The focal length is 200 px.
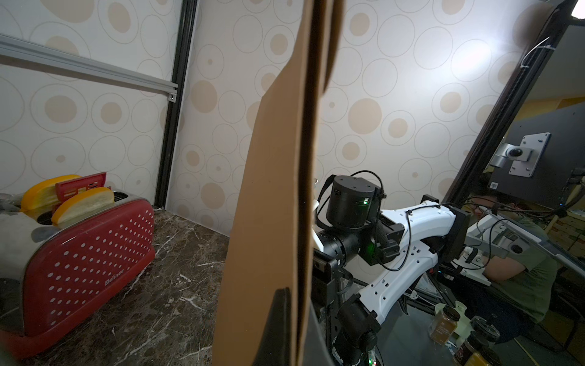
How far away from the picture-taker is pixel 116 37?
52.0 centimetres

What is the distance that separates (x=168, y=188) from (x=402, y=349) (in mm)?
962

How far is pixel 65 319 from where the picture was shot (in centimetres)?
35.7

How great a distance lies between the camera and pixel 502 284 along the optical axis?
1.197 m

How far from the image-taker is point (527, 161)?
0.578 m

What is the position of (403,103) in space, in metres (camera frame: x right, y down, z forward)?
(0.359, -0.236, 0.647)

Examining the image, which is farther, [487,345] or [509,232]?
[509,232]

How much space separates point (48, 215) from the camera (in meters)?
0.344

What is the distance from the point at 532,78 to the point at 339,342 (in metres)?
0.825

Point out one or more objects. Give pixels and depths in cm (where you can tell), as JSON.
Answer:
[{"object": "bag", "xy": [269, 189]}, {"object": "red toaster", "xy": [82, 250], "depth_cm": 35.1}]

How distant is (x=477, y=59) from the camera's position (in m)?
0.591

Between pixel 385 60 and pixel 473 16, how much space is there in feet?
0.799

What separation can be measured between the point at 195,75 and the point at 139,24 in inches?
7.71

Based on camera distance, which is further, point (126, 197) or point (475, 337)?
point (475, 337)

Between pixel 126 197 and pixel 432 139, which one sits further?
pixel 432 139

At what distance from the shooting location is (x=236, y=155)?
777mm

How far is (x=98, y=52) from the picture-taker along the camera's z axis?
0.494 metres

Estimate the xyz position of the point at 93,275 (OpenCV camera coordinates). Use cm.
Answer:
(-37.1, 16.4, 38.5)
